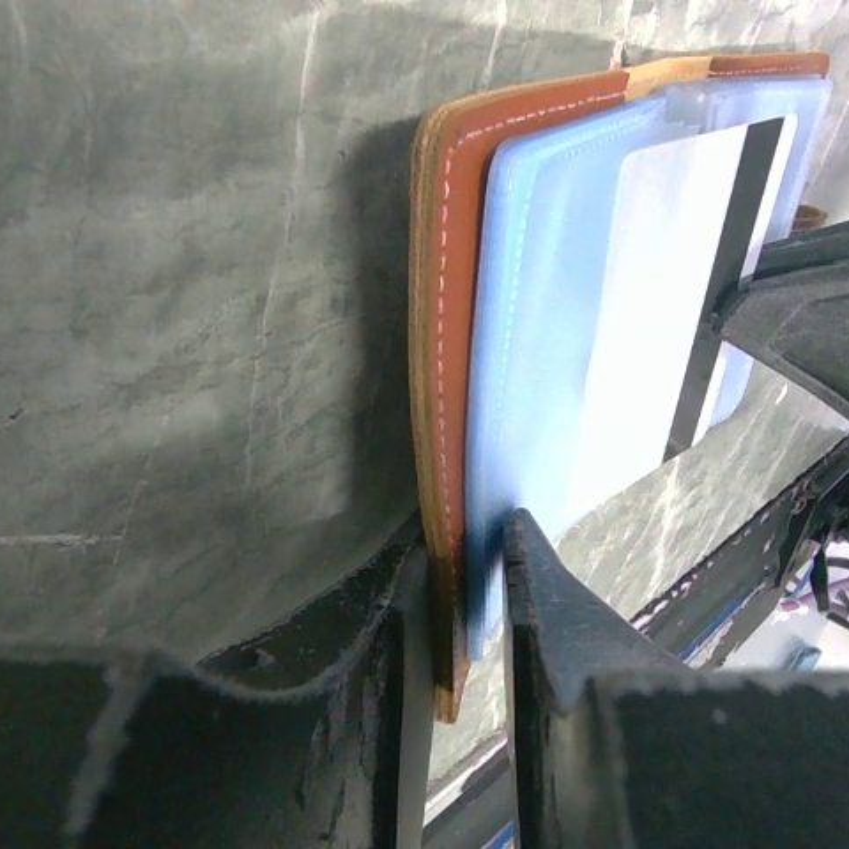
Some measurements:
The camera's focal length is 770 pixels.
(1) Please say distance from gripper finger tip until the brown cover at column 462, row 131. (in centimeters) Use a full sentence.
Solution: Distance from the claw tips to the brown cover is estimated at 7.6 cm.
